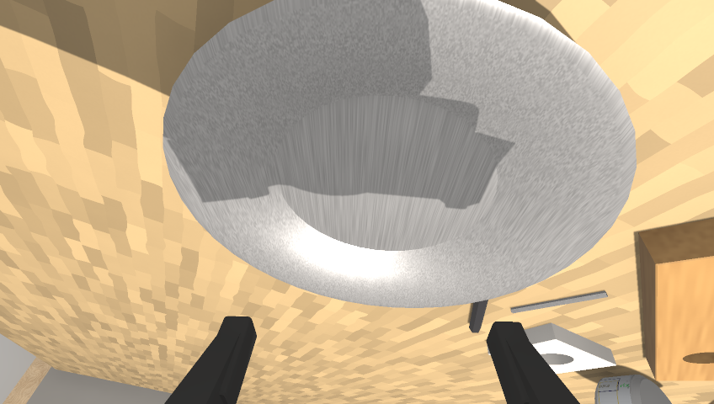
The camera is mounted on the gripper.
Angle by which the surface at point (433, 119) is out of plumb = 90 deg
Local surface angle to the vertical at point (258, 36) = 63 deg
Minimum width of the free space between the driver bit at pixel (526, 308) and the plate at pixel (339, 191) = 6.3 centimetres
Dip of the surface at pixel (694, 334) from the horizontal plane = 0 deg
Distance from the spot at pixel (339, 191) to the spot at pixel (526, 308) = 15.8 centimetres
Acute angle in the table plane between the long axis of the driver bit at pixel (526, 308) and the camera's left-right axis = 44 deg
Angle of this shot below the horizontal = 40 deg
